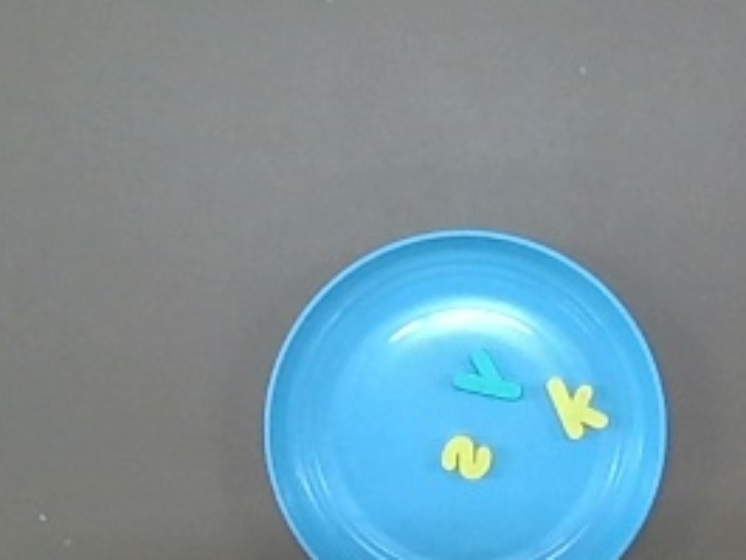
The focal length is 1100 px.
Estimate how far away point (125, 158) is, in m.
0.551
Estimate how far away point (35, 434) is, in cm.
56.0
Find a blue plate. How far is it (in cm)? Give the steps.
Pixel: (465, 420)
Opposite edges: (266, 430), (665, 430)
Size in the image = 665 - 266 = 399 px
Physical size ≈ 19.6 cm
Distance = focal length × physical size / size in the image = 1100 × 19.6 / 399 = 54.0 cm
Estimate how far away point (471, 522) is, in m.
0.555
